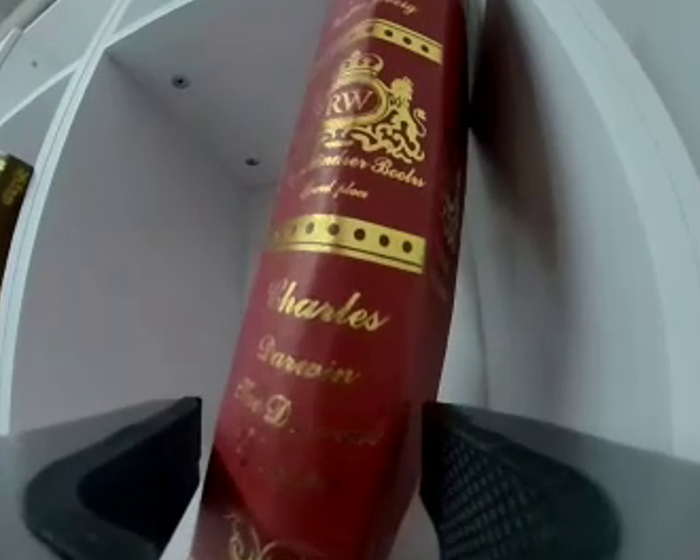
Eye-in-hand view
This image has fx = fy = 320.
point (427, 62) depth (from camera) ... 0.082 metres.
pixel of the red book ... (353, 249)
